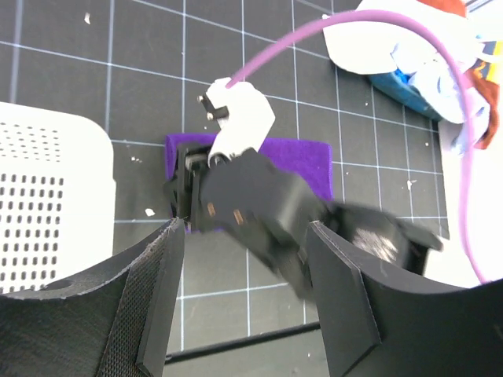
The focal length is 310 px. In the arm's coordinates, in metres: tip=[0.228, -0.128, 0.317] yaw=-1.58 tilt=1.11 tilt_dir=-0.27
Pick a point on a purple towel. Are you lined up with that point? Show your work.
Purple towel: pixel (306, 160)
Spot straight below the gripper: (140, 237)
Gap right in the image ≈ 0.267 m
Gap up in the image ≈ 0.137 m
Image right, in the arm's axes = (cos(yaw), sin(yaw)) = (cos(-1.58), sin(-1.58)) = (-0.009, -1.000)
Image up, in the arm's axes = (-sin(yaw), cos(yaw)) = (1.000, -0.009)
Move = gap right * image right + gap up * image up = 0.267 * (-0.009, -1.000) + 0.137 * (1.000, -0.009) = (0.135, -0.268) m
New position = tip + move = (0.228, -0.128) + (0.135, -0.268) = (0.363, -0.396) m
Length of the move = sqrt(0.135^2 + (-0.268)^2) = 0.300 m
Lined up (within 0.02 m)? 0.300 >= 0.02, so no
